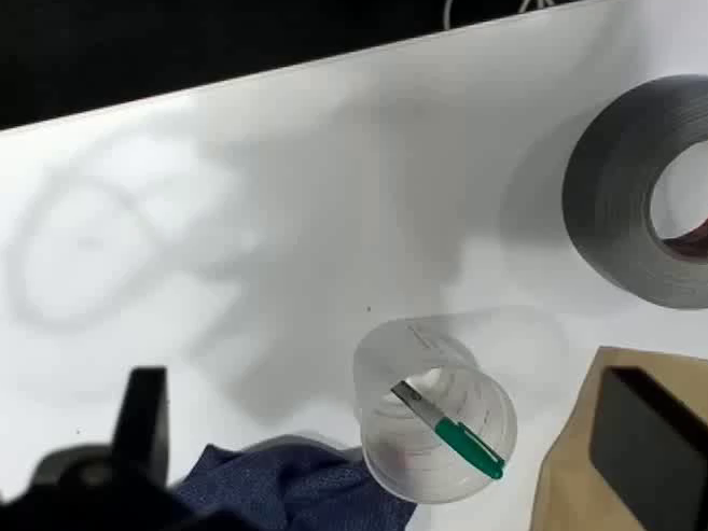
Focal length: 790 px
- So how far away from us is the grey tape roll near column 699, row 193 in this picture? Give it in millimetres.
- ~590 millimetres
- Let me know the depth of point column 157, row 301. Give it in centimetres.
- ~53.5 centimetres
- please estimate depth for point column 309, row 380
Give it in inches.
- ~22.6 inches
